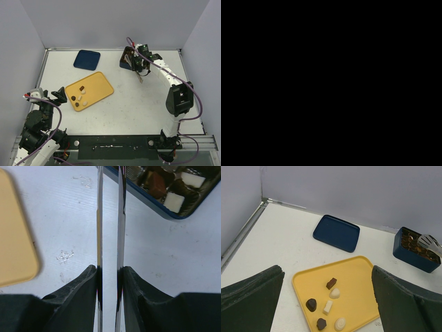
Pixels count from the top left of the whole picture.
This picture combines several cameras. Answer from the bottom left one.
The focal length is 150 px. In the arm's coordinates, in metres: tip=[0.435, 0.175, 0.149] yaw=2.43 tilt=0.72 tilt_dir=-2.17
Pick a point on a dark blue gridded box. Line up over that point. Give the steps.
Dark blue gridded box: at (171, 186)
Spot straight below the gripper: (117, 247)
Gap right in the image ≈ 0.082 m
Gap up in the image ≈ 0.098 m
Image right, in the arm's axes = (cos(yaw), sin(yaw)) = (cos(2.43), sin(2.43)) = (-0.757, 0.653)
Image up, in the arm's axes = (-sin(yaw), cos(yaw)) = (-0.653, -0.757)
Move = gap right × image right + gap up × image up = 0.082 × (-0.757, 0.653) + 0.098 × (-0.653, -0.757) = (-0.126, -0.021) m
Goal = tip + move = (0.435, 0.175) + (-0.126, -0.021) = (0.309, 0.154) m
Distance to move = √((-0.126)² + (-0.021)²) = 0.128 m
Lined up to begin with (within 0.02 m)? 0.128 ≥ 0.02, so no
